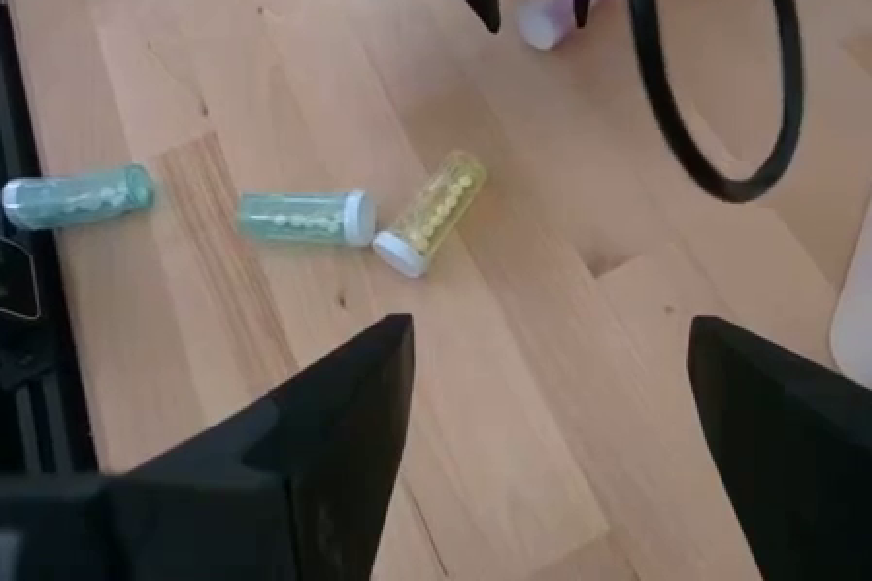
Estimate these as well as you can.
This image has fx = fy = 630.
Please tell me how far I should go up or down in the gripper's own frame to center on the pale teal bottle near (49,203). 4.0 centimetres down.
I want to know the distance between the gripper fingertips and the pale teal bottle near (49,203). Approximately 31.5 centimetres.
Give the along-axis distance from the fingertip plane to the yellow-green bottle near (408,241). Approximately 17.3 centimetres.
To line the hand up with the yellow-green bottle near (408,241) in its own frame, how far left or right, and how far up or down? 5.5 centimetres left, then 5.0 centimetres down.
